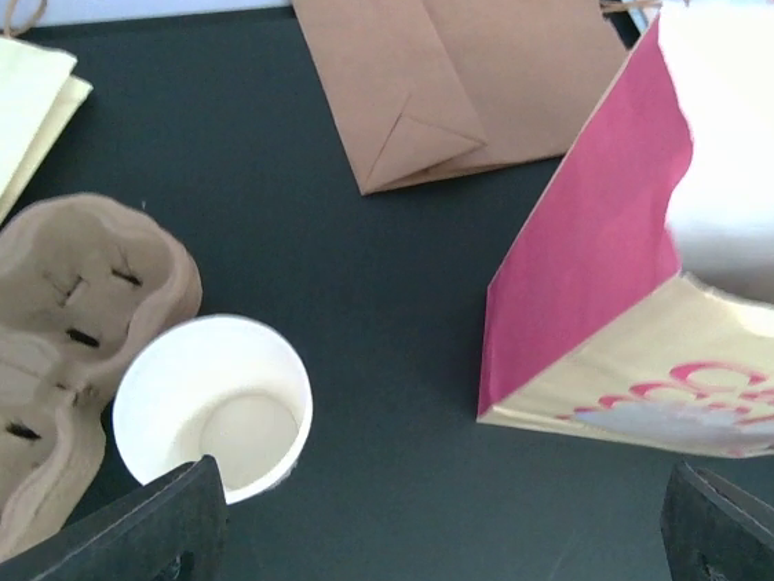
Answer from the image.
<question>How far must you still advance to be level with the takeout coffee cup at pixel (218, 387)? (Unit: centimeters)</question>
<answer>20.1</answer>
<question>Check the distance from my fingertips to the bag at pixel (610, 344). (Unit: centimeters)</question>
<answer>12.7</answer>
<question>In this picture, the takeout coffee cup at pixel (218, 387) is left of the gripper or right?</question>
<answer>left</answer>
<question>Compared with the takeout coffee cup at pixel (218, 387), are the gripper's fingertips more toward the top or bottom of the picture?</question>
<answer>bottom</answer>
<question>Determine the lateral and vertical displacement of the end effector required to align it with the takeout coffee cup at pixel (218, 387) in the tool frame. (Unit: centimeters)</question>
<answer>left 14.0, then down 11.5</answer>
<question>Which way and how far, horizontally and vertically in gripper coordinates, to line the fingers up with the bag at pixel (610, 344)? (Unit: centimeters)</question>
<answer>right 6.1, then down 3.0</answer>
